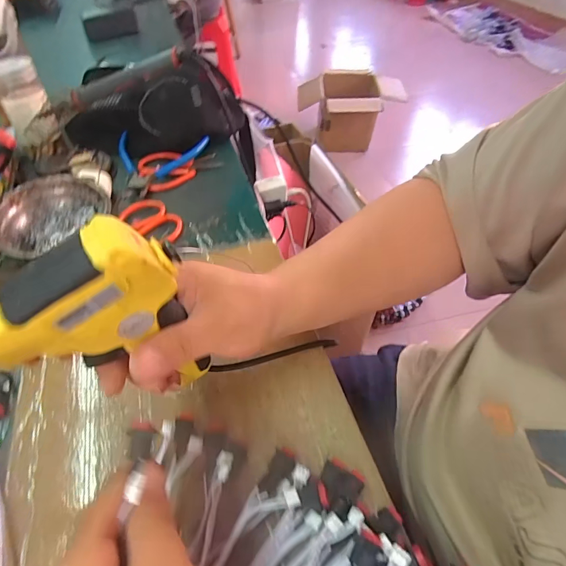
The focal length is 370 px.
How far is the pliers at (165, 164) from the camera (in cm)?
51.8
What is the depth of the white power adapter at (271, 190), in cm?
58.9
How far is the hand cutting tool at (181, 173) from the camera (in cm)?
52.0
